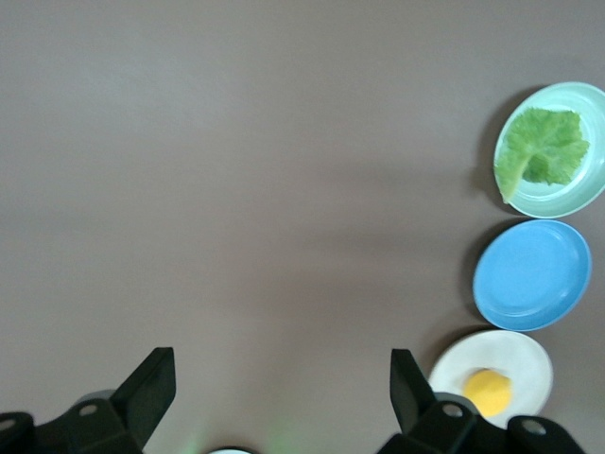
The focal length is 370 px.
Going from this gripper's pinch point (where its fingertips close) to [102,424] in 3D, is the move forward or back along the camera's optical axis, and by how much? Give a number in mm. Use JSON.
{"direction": "back", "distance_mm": 67}

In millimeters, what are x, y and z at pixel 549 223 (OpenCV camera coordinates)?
(391, -12, 582)

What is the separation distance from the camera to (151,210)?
1.807 feet

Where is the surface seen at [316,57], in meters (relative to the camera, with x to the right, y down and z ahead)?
(0.015, -0.242, 0.508)

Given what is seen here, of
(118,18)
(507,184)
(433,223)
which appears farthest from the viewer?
(433,223)

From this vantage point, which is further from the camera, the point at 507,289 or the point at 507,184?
the point at 507,289

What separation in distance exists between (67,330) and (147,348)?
131 mm

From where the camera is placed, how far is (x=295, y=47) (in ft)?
1.65

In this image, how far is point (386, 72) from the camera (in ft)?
1.70

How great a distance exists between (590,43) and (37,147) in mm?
808

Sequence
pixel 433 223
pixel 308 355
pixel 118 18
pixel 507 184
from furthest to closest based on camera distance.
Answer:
1. pixel 308 355
2. pixel 433 223
3. pixel 507 184
4. pixel 118 18

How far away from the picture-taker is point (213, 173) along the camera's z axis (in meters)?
0.54

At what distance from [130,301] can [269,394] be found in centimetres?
29.2

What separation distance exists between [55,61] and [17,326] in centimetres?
41.6

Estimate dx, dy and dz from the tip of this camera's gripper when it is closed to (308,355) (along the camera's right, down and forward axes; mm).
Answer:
(16, 154, 475)

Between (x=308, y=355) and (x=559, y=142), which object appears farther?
(x=308, y=355)

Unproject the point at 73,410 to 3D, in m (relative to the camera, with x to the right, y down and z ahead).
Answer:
(-0.067, 0.051, 0.104)

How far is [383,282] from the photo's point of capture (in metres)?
0.61

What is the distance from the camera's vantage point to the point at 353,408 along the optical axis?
0.68 metres

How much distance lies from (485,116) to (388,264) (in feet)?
0.88

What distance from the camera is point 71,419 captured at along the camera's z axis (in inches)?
3.96

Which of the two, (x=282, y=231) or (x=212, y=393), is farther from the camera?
(x=212, y=393)

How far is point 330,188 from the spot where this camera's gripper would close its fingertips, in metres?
0.42

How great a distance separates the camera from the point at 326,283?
23.73 inches

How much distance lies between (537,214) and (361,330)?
0.34 meters

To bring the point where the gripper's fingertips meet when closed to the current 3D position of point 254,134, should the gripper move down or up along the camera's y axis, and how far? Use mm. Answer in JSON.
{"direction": "up", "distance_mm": 202}

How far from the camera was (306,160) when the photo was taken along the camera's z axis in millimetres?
545
